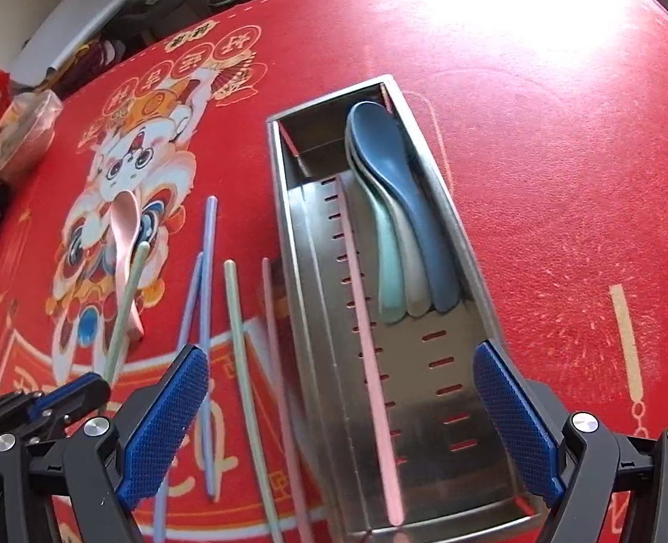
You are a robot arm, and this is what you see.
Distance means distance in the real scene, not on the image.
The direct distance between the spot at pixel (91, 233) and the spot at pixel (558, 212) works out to 42.8 centimetres.
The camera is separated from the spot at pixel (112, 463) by 6.5 centimetres.
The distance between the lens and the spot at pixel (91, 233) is 33.6 centimetres.
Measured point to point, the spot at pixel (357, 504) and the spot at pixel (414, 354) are 9.0 centimetres apart.
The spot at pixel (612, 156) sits 20.0 centimetres from the camera.
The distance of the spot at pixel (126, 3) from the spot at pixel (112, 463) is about 119.6 centimetres.
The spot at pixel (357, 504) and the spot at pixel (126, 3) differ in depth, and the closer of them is the spot at pixel (357, 504).
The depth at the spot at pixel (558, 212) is 20.1 centimetres.
